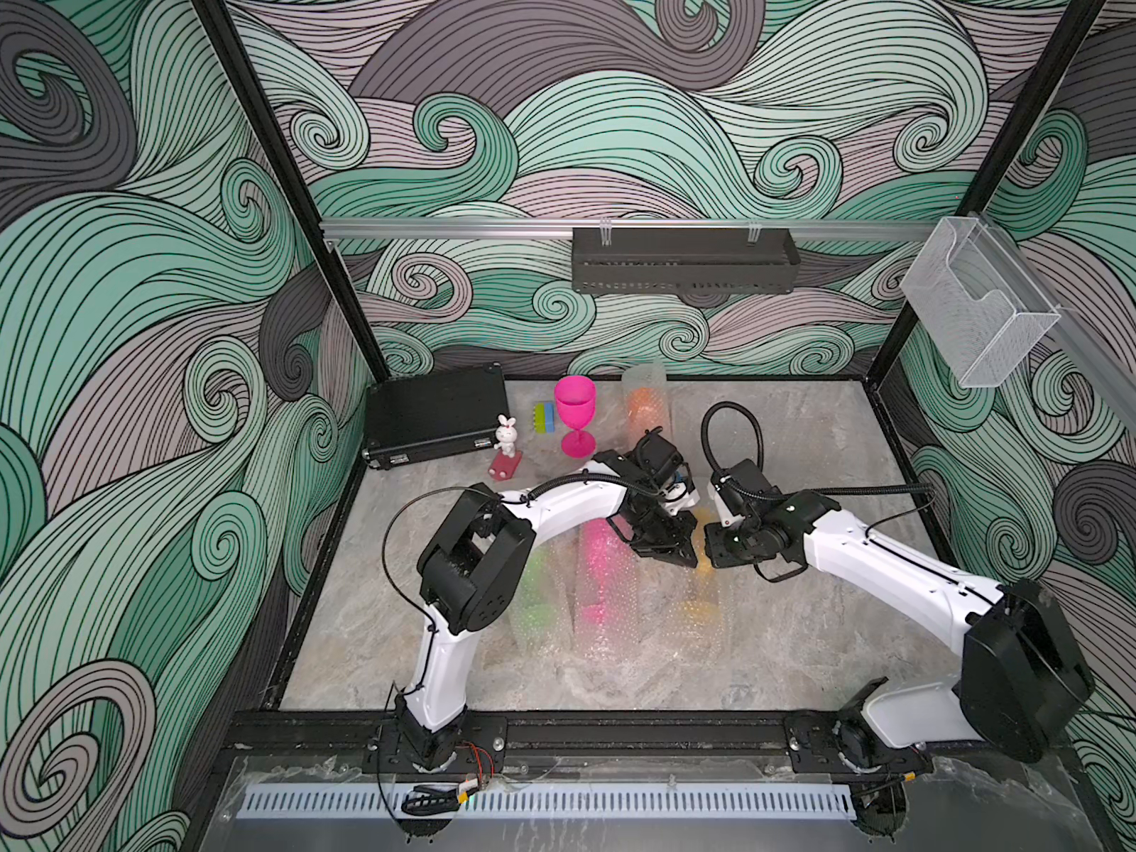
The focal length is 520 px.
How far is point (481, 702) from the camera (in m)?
0.791
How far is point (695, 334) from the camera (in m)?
1.198
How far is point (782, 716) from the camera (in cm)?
77.9
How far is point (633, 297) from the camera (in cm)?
109.6
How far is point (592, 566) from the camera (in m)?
0.856
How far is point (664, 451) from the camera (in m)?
0.759
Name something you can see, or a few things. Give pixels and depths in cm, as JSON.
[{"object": "black case box", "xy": [462, 409], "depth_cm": 116.0}, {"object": "green blue small block", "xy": [542, 415], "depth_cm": 116.4}]
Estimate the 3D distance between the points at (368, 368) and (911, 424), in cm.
124.4
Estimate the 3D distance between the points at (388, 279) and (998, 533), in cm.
125.3
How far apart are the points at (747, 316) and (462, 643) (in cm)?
90.2
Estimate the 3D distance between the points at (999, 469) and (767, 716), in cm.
58.0
